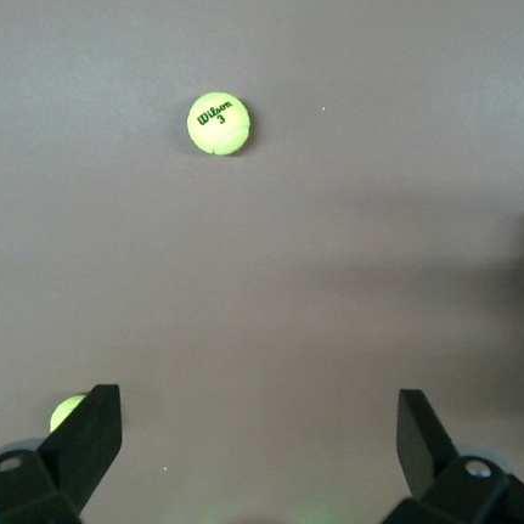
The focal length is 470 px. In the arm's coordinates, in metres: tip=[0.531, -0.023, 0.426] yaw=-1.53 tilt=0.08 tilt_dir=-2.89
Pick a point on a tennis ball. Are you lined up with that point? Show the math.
Tennis ball: at (219, 122)
Spot straight below the gripper: (275, 230)
Gap right in the image: about -0.056 m
Gap up in the image: about 0.128 m
Image right, in the arm's axes = (cos(yaw), sin(yaw)) = (cos(-1.53), sin(-1.53)) = (0.041, -0.999)
Image up, in the arm's axes = (-sin(yaw), cos(yaw)) = (0.999, 0.041)
Move = gap right * image right + gap up * image up = -0.056 * (0.041, -0.999) + 0.128 * (0.999, 0.041) = (0.126, 0.061) m
New position = tip + move = (0.531, -0.023) + (0.126, 0.061) = (0.657, 0.038) m
Length of the move = sqrt(0.126^2 + 0.061^2) = 0.140 m
Lined up (within 0.02 m)? 0.140 >= 0.02, so no
